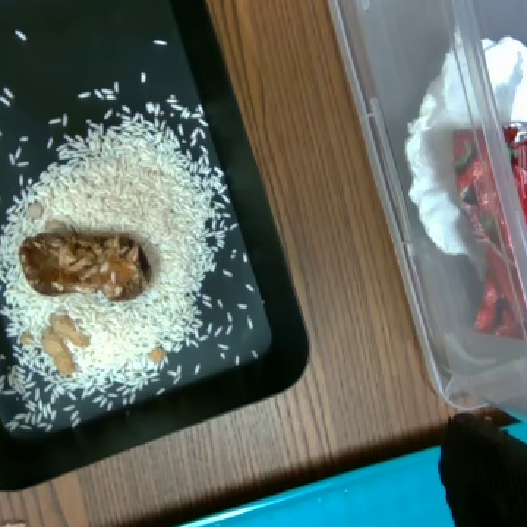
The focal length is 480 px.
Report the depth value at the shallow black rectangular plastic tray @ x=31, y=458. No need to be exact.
266 millimeters
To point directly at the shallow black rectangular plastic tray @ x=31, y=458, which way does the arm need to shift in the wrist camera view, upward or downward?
down
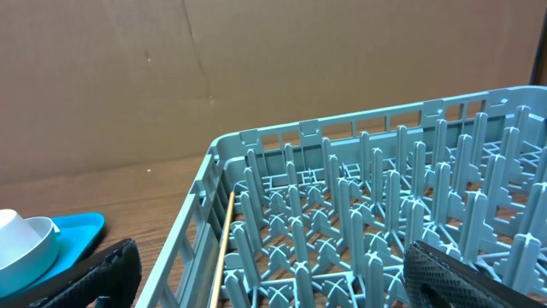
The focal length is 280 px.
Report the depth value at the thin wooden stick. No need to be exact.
294 millimeters
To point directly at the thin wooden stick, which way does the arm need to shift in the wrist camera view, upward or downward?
down
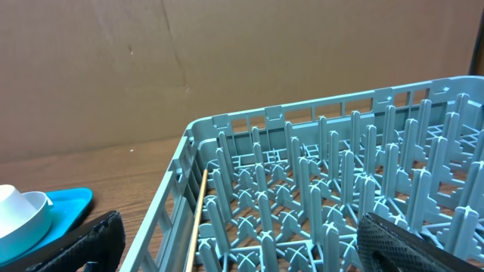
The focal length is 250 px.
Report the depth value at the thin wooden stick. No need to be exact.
284 millimeters
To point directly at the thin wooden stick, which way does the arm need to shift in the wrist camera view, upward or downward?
down
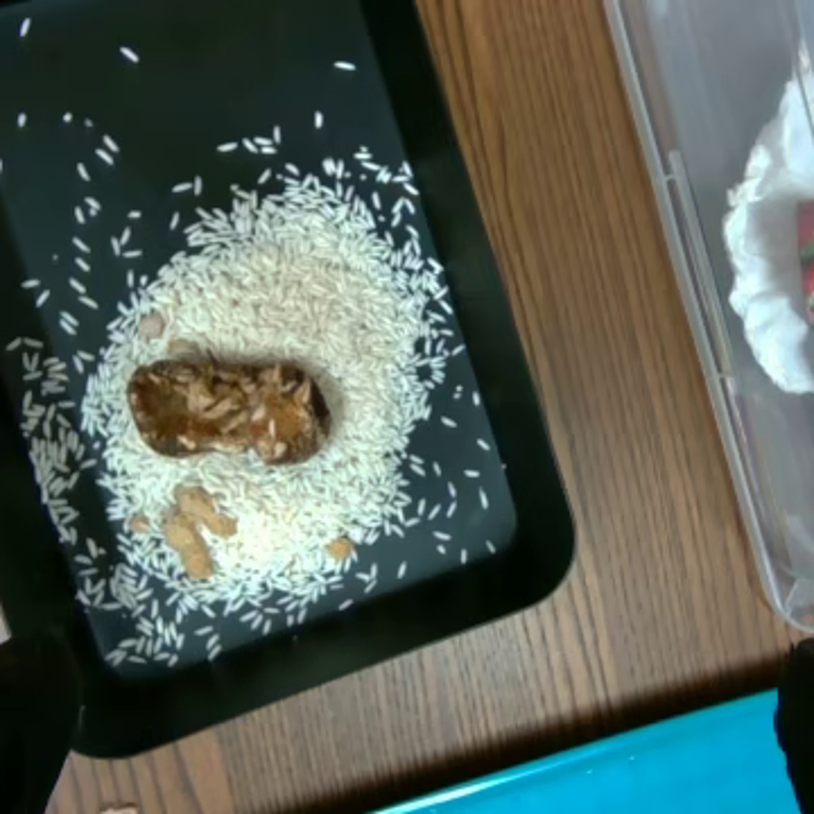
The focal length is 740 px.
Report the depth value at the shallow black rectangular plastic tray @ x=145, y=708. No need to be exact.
266 millimeters
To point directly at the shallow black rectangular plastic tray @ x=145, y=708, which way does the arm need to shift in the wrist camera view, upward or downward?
down
